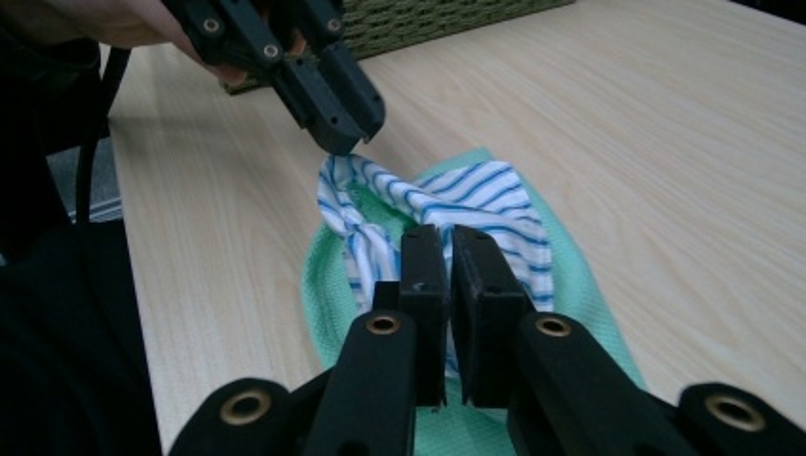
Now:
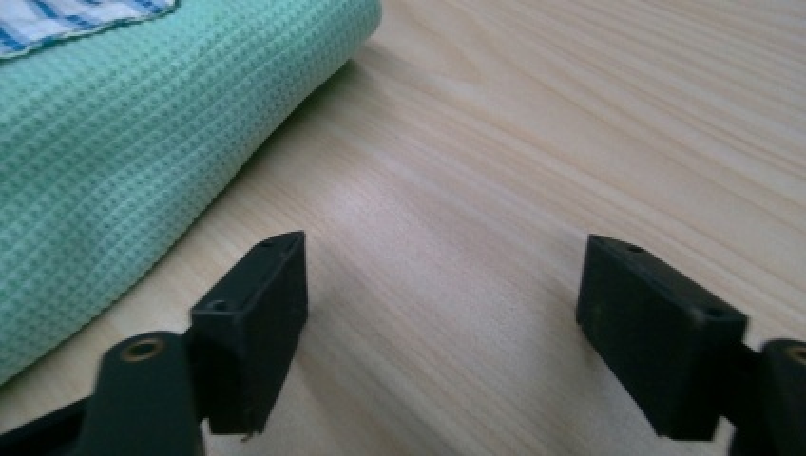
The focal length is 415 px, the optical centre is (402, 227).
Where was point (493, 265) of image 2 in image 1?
out of view
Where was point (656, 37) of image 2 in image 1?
out of view
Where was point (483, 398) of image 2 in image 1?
out of view
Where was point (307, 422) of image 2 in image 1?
out of view
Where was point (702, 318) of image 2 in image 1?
on the gripper
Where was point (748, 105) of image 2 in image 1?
out of view
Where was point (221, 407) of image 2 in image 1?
on the gripper
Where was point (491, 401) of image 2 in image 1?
out of view
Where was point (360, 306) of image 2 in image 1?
out of view
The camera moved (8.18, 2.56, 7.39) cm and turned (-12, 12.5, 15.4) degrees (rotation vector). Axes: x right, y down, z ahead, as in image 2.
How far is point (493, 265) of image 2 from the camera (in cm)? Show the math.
Same point in image 1: out of view, so can't triangulate
Estimated depth ≈ 11.3 cm
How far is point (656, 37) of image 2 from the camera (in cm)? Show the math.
Same point in image 1: out of view, so can't triangulate
Estimated depth ≈ 15.8 cm
